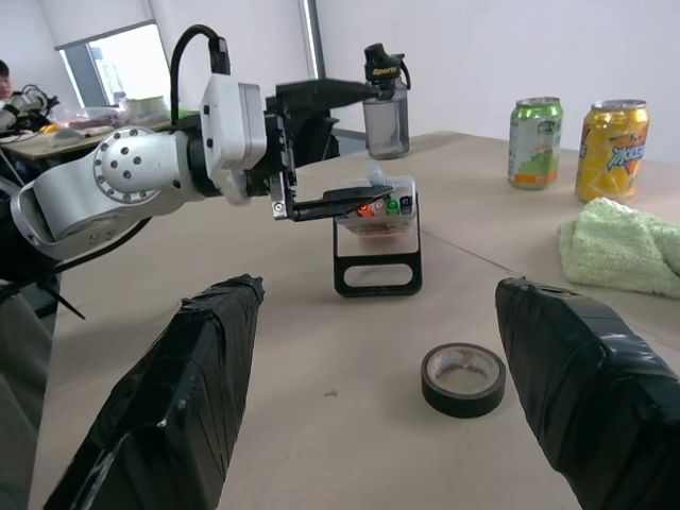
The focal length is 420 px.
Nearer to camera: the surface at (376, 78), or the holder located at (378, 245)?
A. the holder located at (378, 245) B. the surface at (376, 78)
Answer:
A
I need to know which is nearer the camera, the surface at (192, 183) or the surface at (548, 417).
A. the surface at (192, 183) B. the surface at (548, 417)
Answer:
B
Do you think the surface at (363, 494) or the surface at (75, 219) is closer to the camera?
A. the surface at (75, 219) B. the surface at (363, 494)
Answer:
B
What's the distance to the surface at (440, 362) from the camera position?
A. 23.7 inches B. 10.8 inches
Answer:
B
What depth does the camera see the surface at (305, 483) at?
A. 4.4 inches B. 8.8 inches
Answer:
B
